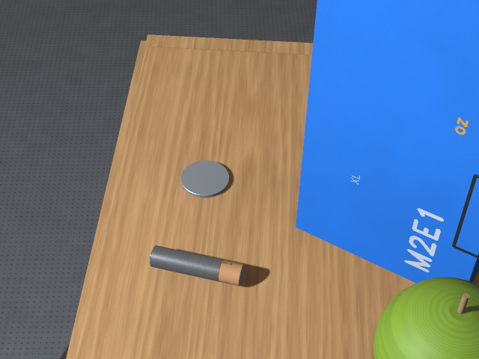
(1) Which has the lower depth value, the battery at (197, 265) or the spot at (34, 62)?
a) the spot at (34, 62)
b) the battery at (197, 265)
Solution: b)
(2) If I'm looking through this camera, how far away is the coin at (205, 179)?
a) 12.7 cm
b) 23.9 cm
c) 6.7 cm
d) 45.1 cm
Solution: d)
(3) Find the distance between the spot at (289, 212) and the camera.
a) 43.9 cm
b) 161.9 cm
c) 84.3 cm
d) 22.8 cm
Solution: a)
